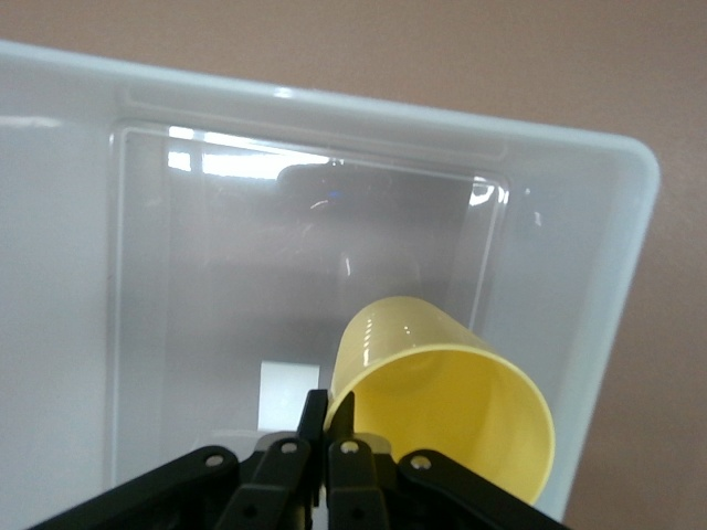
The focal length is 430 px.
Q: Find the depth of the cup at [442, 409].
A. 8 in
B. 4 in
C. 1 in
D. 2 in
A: A
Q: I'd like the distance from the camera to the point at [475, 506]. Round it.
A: 4 in
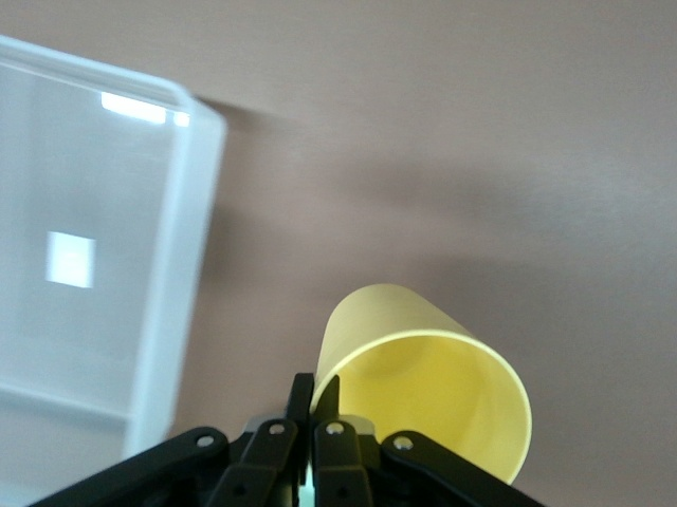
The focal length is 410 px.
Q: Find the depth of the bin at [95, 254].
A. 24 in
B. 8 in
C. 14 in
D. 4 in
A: C
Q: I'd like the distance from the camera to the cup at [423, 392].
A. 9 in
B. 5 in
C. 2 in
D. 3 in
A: A
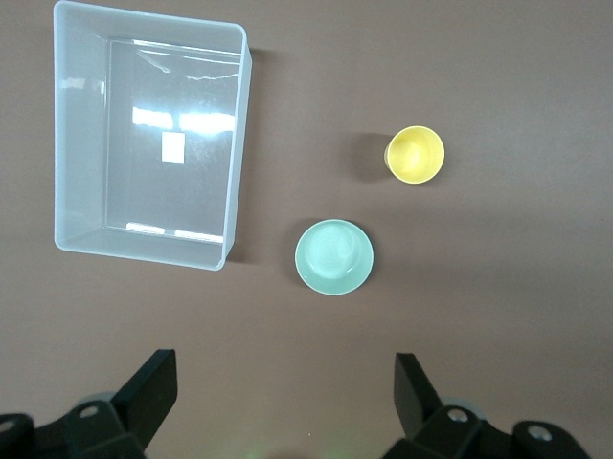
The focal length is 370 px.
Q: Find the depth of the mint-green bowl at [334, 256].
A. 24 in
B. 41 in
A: A
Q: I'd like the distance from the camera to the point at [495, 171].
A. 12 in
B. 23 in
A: B
